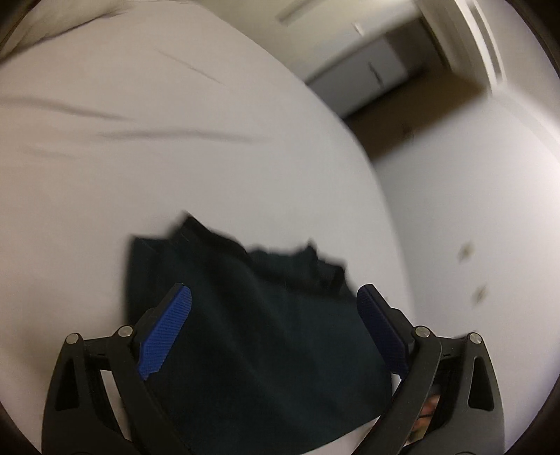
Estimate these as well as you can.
Based on this photo, what's the distance between point column 135, row 263 and point column 95, row 199?
A) 79 millimeters
B) 51 millimeters
C) 123 millimeters
D) 192 millimeters
Answer: A) 79 millimeters
Based on this photo, what's the distance between the dark garment @ column 259, row 322 and the white bed sheet @ column 140, row 157?
A) 222 millimeters
B) 355 millimeters
Answer: A) 222 millimeters
What is the depth value of the white bed sheet @ column 140, row 157?
A) 99 millimeters
B) 204 millimeters
Answer: B) 204 millimeters
